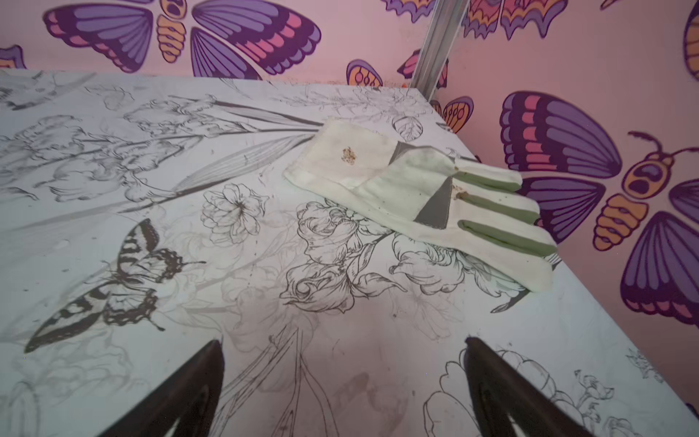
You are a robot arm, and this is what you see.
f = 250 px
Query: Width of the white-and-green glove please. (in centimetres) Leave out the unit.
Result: 7.4
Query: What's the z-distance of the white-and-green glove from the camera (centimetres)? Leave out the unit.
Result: 21.6
